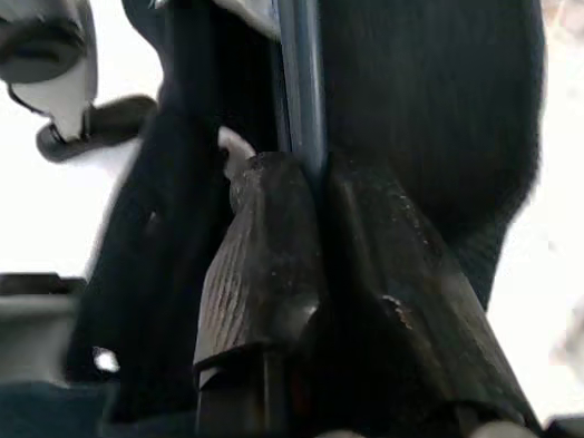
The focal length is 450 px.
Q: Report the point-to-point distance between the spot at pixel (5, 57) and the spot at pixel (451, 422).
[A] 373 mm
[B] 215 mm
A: A
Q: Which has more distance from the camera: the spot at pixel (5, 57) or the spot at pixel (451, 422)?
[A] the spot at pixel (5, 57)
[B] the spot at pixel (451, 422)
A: A
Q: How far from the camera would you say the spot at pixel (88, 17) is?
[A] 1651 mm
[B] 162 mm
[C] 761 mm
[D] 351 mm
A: D
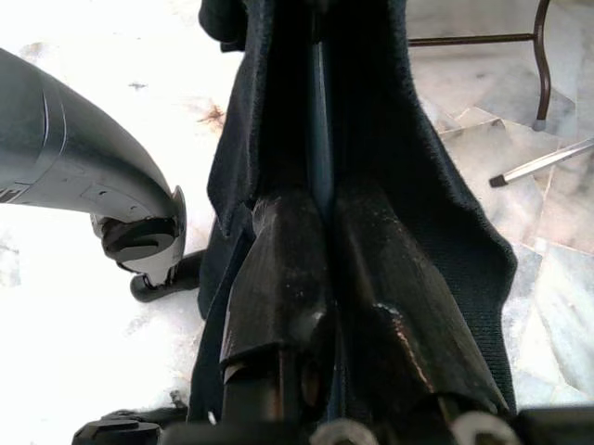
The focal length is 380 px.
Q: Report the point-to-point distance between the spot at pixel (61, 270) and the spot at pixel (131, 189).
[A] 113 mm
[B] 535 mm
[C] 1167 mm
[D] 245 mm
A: B
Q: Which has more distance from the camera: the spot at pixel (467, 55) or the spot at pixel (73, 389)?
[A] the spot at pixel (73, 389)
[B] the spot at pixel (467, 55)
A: B
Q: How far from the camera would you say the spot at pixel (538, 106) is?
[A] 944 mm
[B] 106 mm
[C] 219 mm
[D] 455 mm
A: A
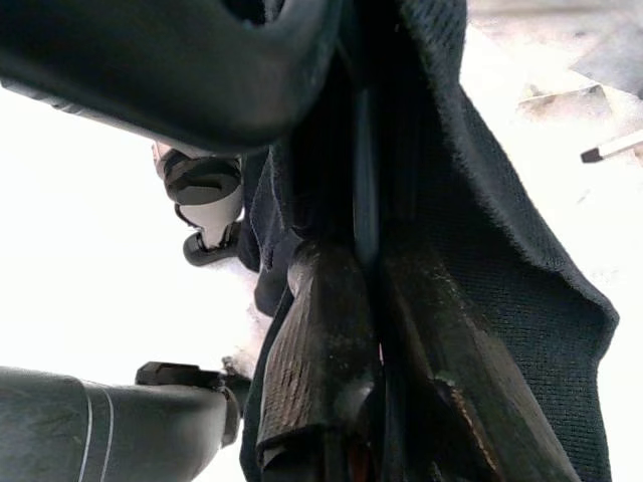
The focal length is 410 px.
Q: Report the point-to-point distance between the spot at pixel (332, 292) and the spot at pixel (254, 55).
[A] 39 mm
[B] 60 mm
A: A
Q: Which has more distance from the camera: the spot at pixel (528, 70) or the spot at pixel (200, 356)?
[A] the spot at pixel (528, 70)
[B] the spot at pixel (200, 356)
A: A
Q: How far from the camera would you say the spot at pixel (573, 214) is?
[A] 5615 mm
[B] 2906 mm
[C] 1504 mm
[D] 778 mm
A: D
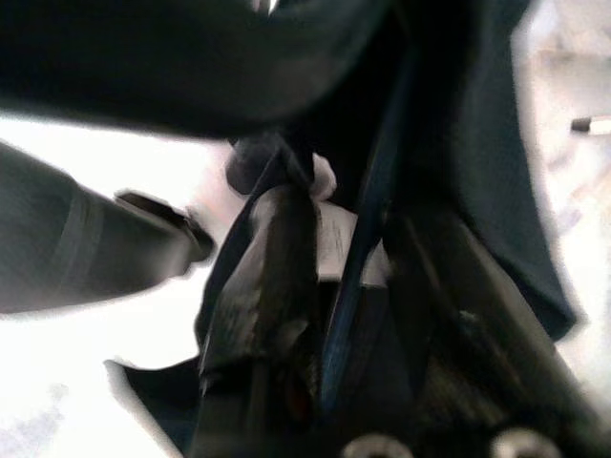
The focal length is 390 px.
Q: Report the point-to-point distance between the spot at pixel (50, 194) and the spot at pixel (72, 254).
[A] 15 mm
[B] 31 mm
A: B
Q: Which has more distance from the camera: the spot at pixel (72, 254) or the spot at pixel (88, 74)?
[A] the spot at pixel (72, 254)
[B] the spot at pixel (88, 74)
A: A
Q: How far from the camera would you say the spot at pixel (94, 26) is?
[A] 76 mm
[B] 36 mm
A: A
